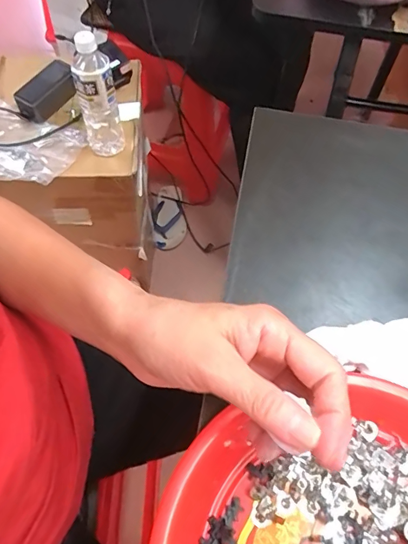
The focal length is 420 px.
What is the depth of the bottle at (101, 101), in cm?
71.0
